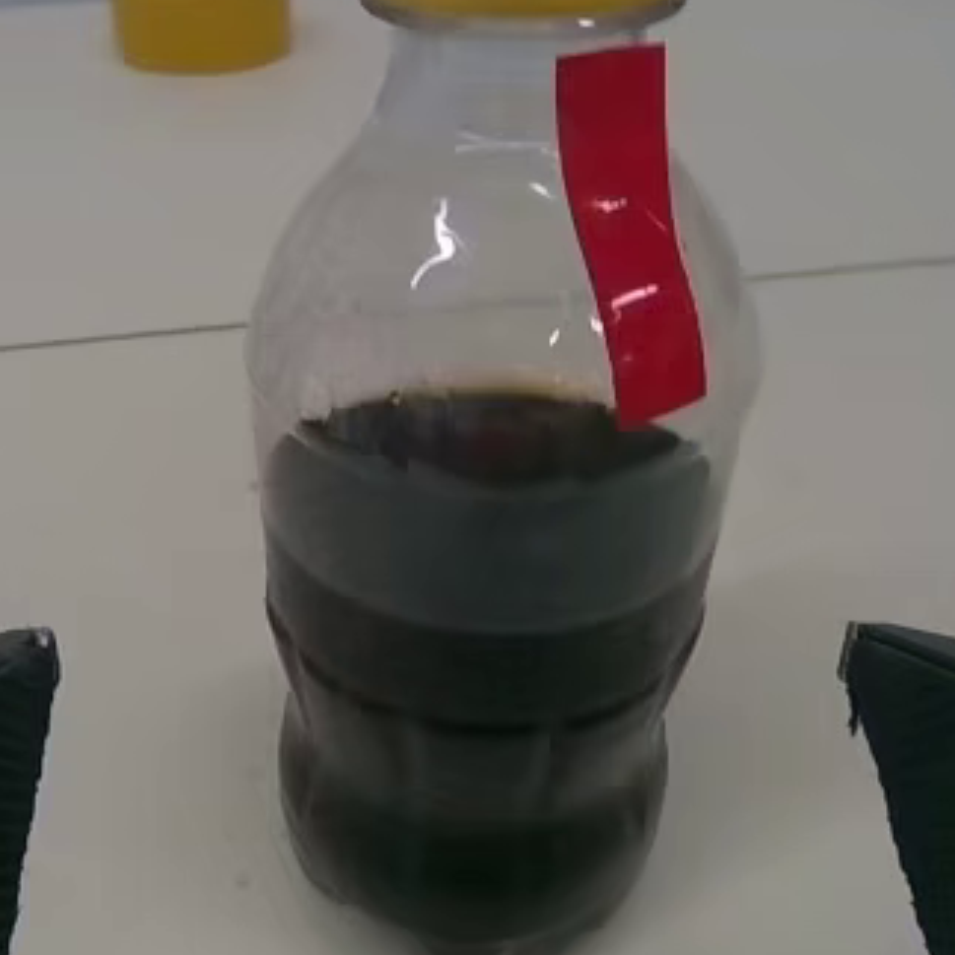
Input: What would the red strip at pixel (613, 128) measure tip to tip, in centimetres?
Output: 3.8 cm
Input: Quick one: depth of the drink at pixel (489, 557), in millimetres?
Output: 135 mm
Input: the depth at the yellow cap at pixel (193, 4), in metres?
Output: 0.510 m
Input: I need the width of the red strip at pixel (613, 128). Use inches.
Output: 0.4 in
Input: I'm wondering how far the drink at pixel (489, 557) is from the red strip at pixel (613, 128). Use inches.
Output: 1.9 in
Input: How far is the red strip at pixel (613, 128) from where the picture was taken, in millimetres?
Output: 117 mm
